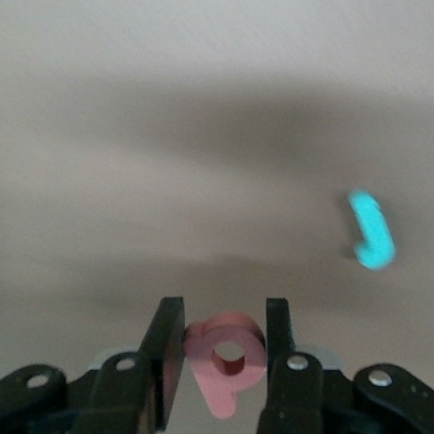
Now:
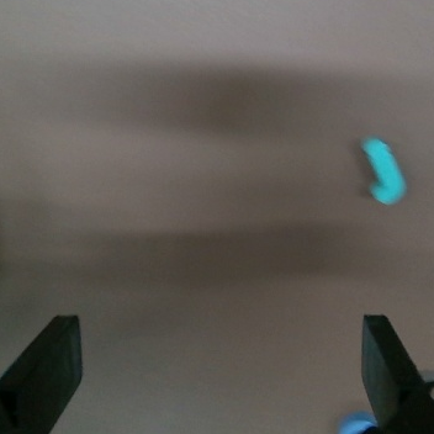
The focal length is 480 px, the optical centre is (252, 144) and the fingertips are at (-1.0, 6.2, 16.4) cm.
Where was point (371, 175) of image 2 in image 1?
[357, 234]
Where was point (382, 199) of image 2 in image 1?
[367, 262]
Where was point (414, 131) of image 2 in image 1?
[411, 189]
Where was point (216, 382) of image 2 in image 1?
out of view
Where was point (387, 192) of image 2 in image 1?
[373, 256]
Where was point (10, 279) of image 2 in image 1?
out of view
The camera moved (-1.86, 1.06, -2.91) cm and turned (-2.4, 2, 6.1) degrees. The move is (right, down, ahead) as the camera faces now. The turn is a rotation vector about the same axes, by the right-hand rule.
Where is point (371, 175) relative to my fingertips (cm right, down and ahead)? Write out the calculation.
Match in image 1: (357, 234)
Lens distortion: small
Corrected for the turn = (357, 234) rotated by (2.4, -2, -6.1) degrees = (347, 202)
Shift in y = 202 - 175 = 27 px
Pixels from centre = 202 - 144 = 58 px
Depth = (focal length * move down - pixels from centre * move ahead) / shift = (480 * 1.06 - 58 * (-2.91)) / 27 = (508.8 - (-168.78)) / 27 = 677.58 / 27 = 25.1 cm
Right of the camera = (x - centre x) * depth / focal length = (371 - 252) * 25.1 / 480 = 6.2 cm
Down from the camera = (y - centre y) * depth / focal length = (175 - 144) * 25.1 / 480 = 1.6 cm
From the fingertips = (right, down, depth) - fingertips = (6.2, 1.6, 25.1) - (-1.0, 6.2, 16.4) = (7.2, -4.6, 8.7) cm
Between the fingers? no
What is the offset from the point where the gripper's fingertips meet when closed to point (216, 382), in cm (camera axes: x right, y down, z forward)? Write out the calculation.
Match in image 1: out of view, so can't triangulate
Depth by eye ≈ 27.4 cm
Right of the camera = (x - centre x) * depth / focal length = (216 - 252) * 27.4 / 480 = -2.1 cm
Down from the camera = (y - centre y) * depth / focal length = (382 - 144) * 27.4 / 480 = 13.6 cm
From the fingertips = (right, down, depth) - fingertips = (-2.1, 13.6, 27.4) - (-1.0, 6.2, 16.4) = (-1.1, 7.4, 11.0) cm
Between the fingers? no
